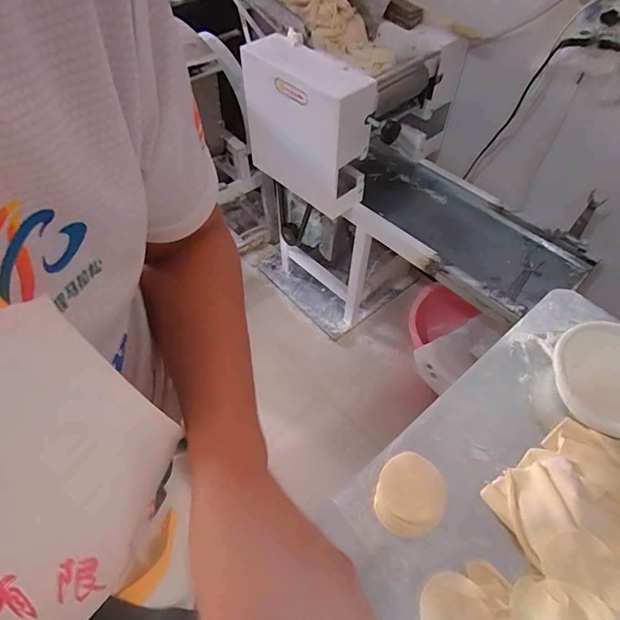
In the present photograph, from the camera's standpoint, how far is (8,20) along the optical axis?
16.2 centimetres

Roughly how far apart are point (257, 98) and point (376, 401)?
109.6cm

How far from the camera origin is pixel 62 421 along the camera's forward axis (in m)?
0.204

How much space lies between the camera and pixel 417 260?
4.033 feet

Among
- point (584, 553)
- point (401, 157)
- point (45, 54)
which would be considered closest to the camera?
point (45, 54)

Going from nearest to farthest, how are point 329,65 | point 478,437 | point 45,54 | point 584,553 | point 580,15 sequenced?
point 45,54
point 584,553
point 478,437
point 580,15
point 329,65

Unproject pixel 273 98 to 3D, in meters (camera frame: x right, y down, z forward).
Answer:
(-0.094, -0.549, 1.138)

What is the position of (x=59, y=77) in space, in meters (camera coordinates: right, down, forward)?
(-0.105, -0.097, 0.183)

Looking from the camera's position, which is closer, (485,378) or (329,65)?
(485,378)

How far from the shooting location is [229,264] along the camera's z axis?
383mm

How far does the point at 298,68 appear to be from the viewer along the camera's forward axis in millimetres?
1081

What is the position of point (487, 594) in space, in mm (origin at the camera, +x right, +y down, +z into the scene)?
(217, 349, 538)

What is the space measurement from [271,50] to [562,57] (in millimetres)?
680

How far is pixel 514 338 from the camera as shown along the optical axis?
775mm

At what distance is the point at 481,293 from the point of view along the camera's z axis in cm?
114.7

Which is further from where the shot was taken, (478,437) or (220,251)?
(478,437)

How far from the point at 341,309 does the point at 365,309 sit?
0.351ft

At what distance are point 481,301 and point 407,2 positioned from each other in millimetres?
782

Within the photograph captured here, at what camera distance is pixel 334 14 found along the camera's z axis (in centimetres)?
112.1

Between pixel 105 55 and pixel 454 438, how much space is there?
0.641 m

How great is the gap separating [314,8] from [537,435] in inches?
44.02

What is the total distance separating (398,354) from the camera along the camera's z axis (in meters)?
1.711

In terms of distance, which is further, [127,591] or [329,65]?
[329,65]
